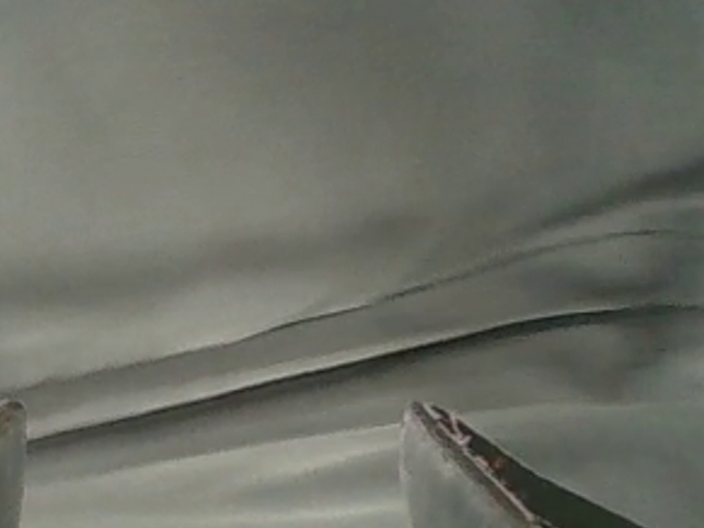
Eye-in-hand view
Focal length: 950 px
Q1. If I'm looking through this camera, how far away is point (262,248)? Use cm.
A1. 21.2 cm

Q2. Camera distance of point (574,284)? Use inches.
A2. 8.3 in

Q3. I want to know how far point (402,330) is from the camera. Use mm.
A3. 220 mm

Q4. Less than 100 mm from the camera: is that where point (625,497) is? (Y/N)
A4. N

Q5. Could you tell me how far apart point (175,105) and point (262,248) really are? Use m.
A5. 0.038 m

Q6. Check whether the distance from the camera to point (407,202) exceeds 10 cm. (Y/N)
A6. Y

